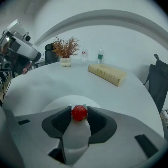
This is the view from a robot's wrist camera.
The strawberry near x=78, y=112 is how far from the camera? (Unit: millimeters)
99 mm
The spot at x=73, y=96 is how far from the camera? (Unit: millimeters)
142 mm
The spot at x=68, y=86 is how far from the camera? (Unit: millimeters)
193 mm
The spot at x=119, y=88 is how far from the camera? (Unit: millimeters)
203 mm
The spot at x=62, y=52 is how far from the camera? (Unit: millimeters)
345 mm
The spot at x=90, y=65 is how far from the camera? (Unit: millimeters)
329 mm
